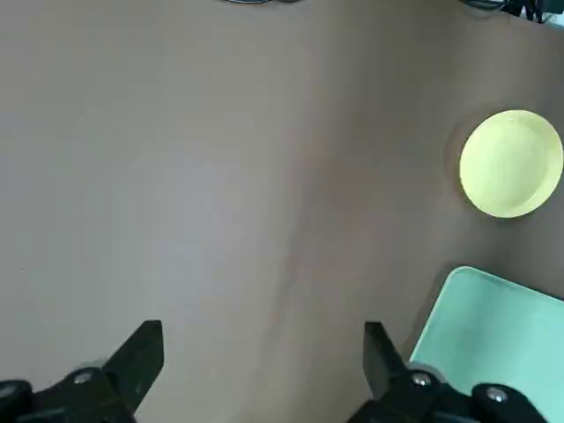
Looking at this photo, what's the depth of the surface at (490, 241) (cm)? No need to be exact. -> Approximately 63 centimetres.
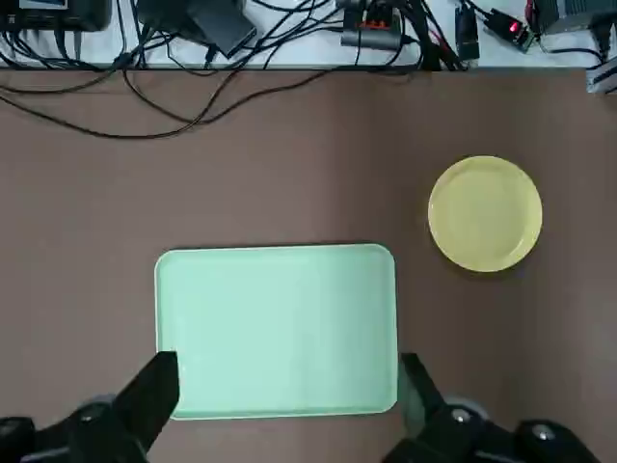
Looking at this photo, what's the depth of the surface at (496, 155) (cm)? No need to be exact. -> Approximately 62 centimetres.
